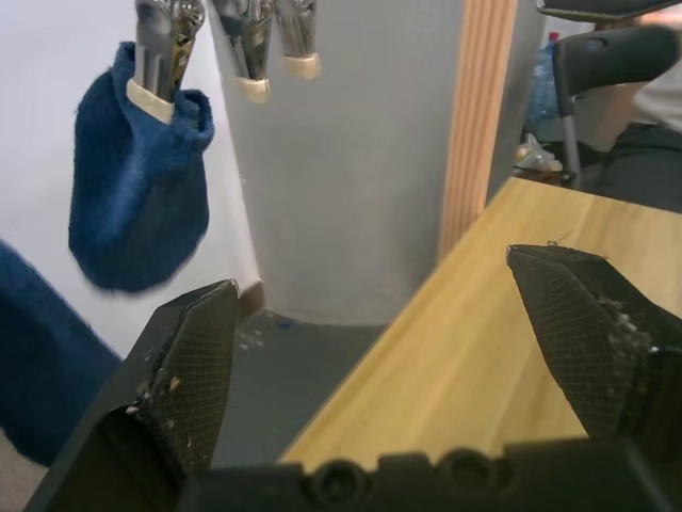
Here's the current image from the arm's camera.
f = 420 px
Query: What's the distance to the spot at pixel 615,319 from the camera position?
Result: 66 mm
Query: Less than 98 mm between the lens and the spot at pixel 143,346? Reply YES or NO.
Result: YES
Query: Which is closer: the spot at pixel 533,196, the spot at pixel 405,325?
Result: the spot at pixel 405,325
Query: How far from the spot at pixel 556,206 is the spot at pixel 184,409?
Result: 494 mm
